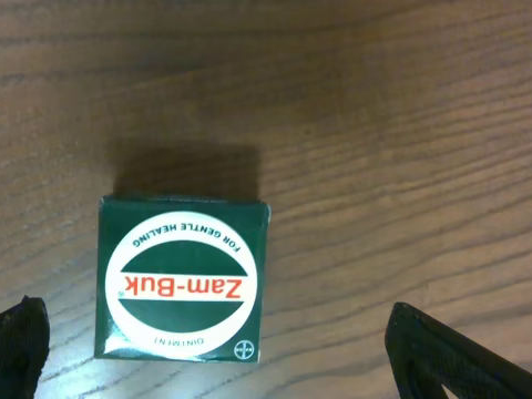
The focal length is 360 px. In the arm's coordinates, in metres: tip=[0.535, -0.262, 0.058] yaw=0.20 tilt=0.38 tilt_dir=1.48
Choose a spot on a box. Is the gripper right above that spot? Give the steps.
Box: at (183, 280)
Where the gripper would land: (204, 286)
Gap right in the picture ≈ -0.008 m
Gap up in the picture ≈ 0.003 m
Picture right, in the arm's axes = (cos(yaw), sin(yaw)) = (cos(0.20), sin(0.20)) = (0.980, 0.199)
Picture up, in the arm's axes = (-sin(yaw), cos(yaw)) = (-0.199, 0.980)
Move = gap right * picture right + gap up * picture up = -0.008 * (0.980, 0.199) + 0.003 * (-0.199, 0.980) = (-0.008, 0.001) m
Target = tip + move = (0.535, -0.262) + (-0.008, 0.001) = (0.527, -0.261) m
Distance to move = sqrt((-0.008)^2 + 0.001^2) = 0.008 m
Lined up (within 0.02 m)? 0.008 < 0.02, so yes
